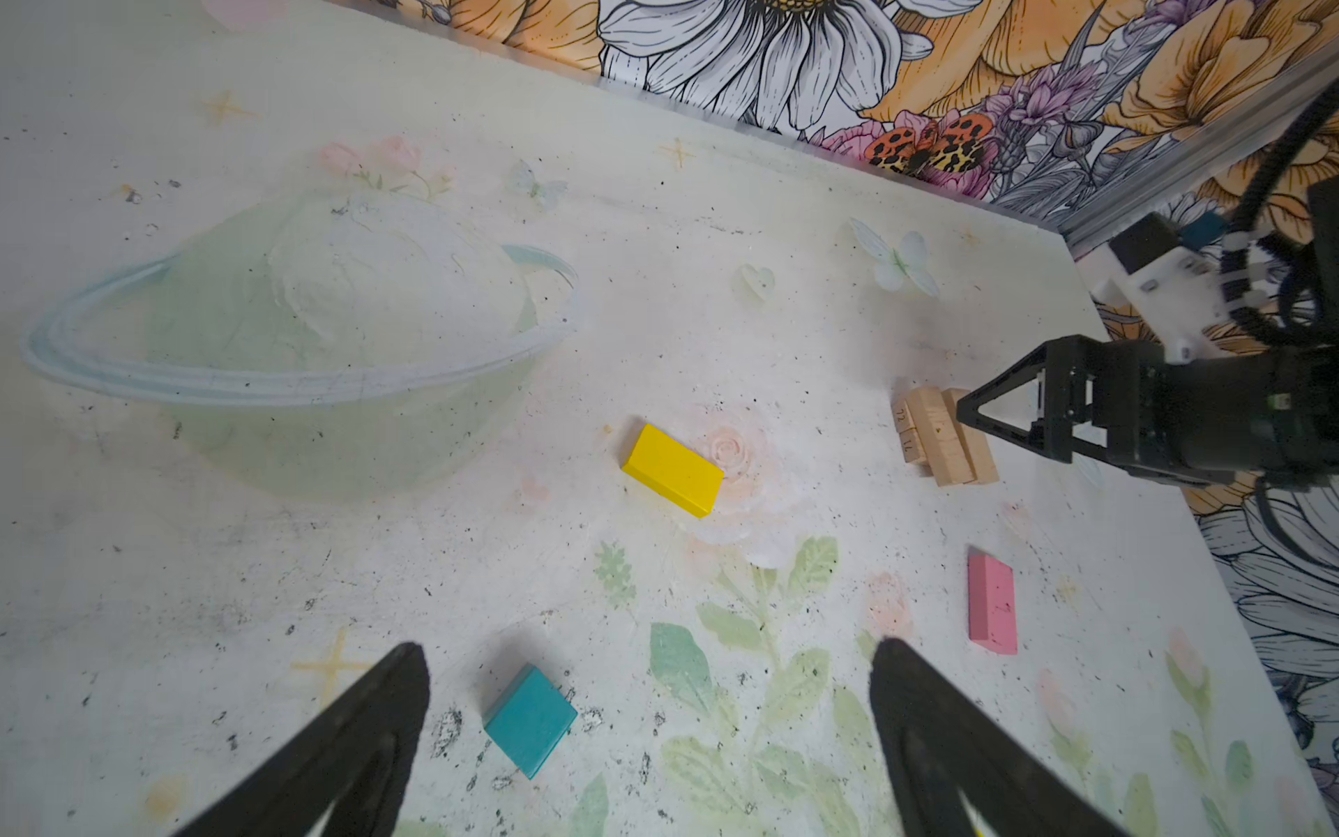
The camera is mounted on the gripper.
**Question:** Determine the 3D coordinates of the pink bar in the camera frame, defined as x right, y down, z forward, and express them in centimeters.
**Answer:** (24.6, 15.1, 34.0)

